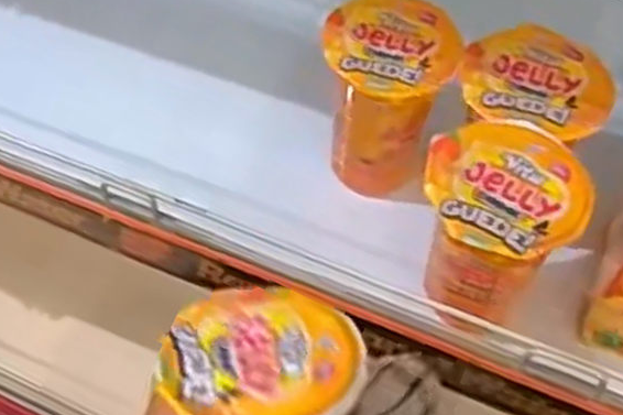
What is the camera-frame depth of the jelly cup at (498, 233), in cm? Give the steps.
Edge pixels: (500, 120), (500, 323)
True span across the view ≈ 9.9 cm
Span in the image = 323 − 120 = 203 px
Focal length ≈ 860 px
Distance from the camera = focal length × true span / span in the image = 860 × 9.9 / 203 = 41.9 cm
